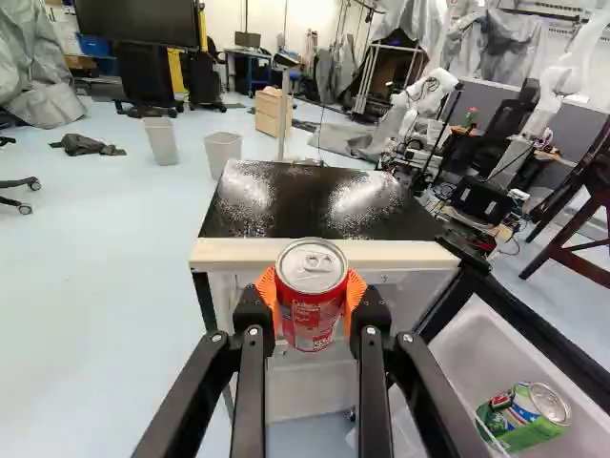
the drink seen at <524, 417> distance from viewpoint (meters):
0.277
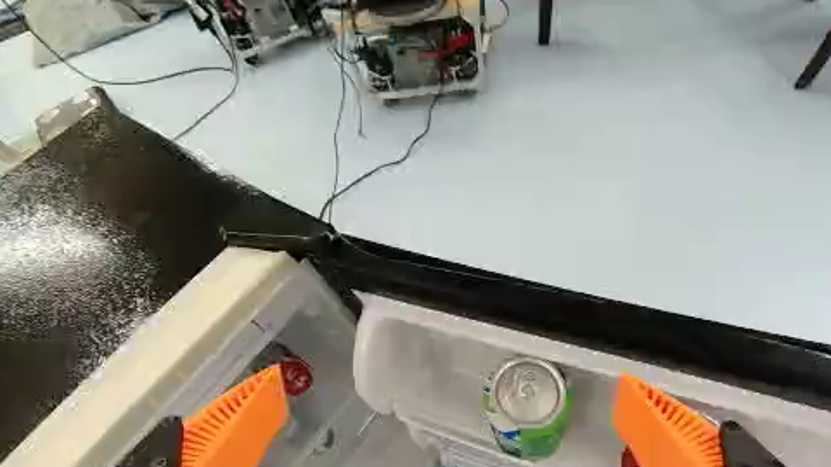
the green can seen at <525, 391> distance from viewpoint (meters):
0.294
